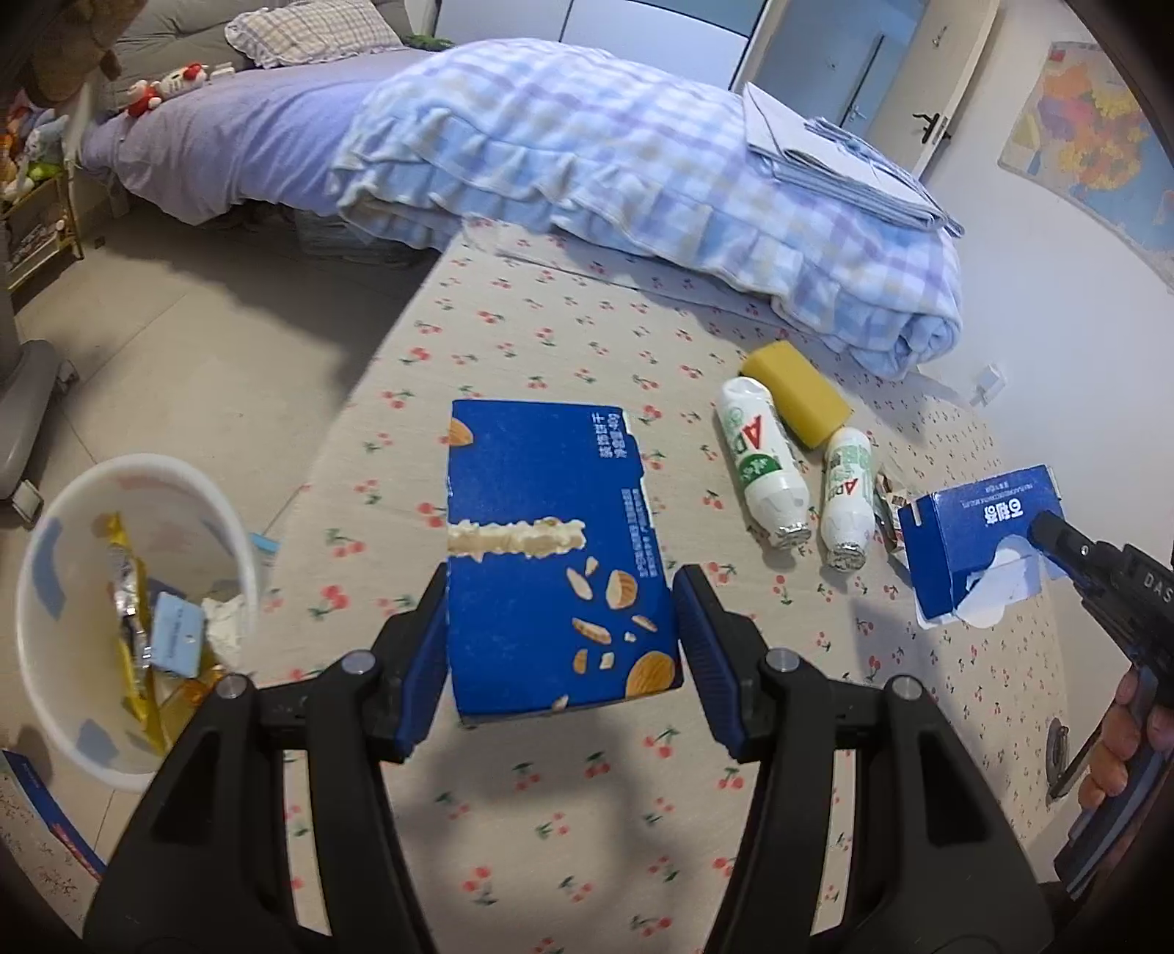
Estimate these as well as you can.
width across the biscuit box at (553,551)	56 mm
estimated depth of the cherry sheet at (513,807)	138 mm
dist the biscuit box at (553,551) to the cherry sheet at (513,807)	117 mm
